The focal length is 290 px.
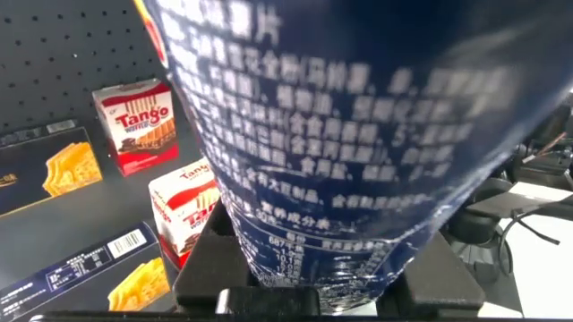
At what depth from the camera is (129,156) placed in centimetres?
45.5

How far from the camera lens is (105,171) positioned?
0.472 m

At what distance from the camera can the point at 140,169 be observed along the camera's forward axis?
1.600 ft
